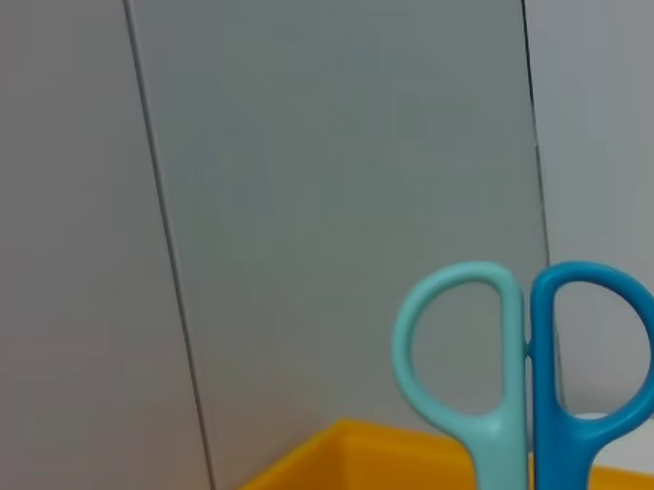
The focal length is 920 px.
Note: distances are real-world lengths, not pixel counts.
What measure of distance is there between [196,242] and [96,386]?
3.11 inches

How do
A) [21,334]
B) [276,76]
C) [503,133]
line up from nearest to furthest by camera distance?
[21,334], [276,76], [503,133]

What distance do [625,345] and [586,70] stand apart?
21.6 centimetres

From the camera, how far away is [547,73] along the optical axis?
2.306ft

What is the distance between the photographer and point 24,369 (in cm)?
33.3

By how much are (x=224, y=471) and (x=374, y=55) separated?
9.83 inches

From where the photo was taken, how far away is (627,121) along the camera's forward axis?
683 mm

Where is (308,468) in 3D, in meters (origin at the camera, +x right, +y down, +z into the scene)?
(-0.009, 0.108, 0.449)

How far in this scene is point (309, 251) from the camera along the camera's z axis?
1.560 feet

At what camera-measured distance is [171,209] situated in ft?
1.291

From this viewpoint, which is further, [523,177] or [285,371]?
[523,177]

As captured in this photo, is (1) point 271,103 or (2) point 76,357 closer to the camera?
(2) point 76,357

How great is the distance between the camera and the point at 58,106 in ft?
1.132

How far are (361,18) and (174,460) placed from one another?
0.870 feet

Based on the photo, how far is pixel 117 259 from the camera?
368mm

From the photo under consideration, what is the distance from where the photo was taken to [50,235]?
0.342 metres

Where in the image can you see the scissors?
[533, 371]

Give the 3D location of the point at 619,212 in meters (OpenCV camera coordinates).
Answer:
(0.221, -0.025, 0.703)
